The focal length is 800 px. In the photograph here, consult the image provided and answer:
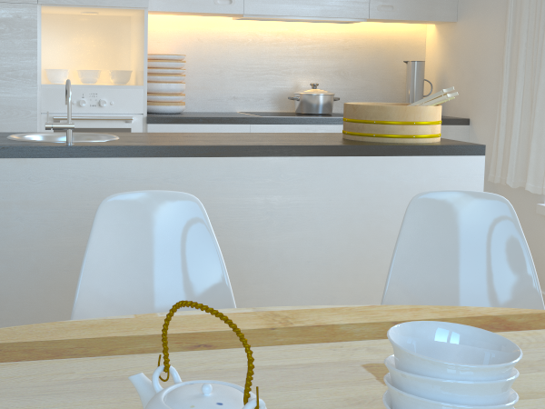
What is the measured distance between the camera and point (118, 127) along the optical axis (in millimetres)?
4398

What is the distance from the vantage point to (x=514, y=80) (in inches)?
176

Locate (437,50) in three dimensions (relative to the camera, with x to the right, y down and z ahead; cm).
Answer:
(109, -102, 537)

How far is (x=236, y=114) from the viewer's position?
15.9ft

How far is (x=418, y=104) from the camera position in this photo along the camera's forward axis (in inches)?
119

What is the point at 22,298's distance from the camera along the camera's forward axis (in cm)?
260

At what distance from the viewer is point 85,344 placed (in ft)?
4.51

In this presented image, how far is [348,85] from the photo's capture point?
5.39 metres

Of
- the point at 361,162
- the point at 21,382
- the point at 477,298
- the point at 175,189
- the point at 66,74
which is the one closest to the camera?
the point at 21,382

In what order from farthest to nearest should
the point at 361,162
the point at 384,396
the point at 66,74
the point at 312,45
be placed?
the point at 312,45 → the point at 66,74 → the point at 361,162 → the point at 384,396

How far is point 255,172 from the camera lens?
9.10 ft

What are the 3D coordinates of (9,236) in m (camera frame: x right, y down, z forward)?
(-0.85, 0.11, 2.55)

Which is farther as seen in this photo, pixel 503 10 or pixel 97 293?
pixel 503 10

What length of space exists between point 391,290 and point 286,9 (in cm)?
301

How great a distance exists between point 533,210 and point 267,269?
217 cm

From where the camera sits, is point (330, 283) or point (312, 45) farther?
point (312, 45)

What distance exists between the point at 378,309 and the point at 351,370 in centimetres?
36

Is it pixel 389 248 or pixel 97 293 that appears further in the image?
pixel 389 248

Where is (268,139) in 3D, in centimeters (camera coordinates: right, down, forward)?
(-2, -25, 303)

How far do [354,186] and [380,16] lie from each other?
237cm

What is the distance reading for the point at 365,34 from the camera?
5.37 metres

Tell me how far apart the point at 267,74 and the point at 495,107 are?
4.66 ft

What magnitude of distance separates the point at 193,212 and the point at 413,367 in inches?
44.6
